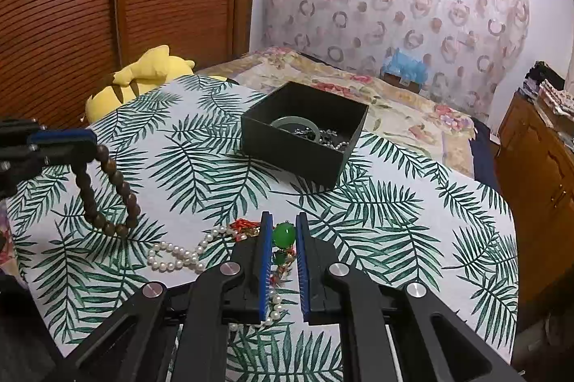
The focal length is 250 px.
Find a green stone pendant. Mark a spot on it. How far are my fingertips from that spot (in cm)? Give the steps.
Where the fingertips would meet: pixel (285, 228), depth: about 12.9 cm
Green stone pendant: pixel (284, 236), depth: about 11.2 cm
Forward = object depth - fingertip depth = 11.2 - 12.9 = -1.7 cm
Right of the fingertips: about -0.1 cm
Down from the fingertips: about -0.1 cm
Distance = sqrt(forward^2 + right^2 + down^2) = sqrt((-1.7)^2 + (-0.1)^2 + (-0.1)^2) = 1.7 cm
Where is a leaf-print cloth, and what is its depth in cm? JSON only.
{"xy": [403, 217], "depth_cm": 26.1}
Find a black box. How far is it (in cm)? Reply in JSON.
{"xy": [317, 162], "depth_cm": 27.3}
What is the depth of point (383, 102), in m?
1.172
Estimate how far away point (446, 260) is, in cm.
21.5
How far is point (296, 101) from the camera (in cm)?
38.5
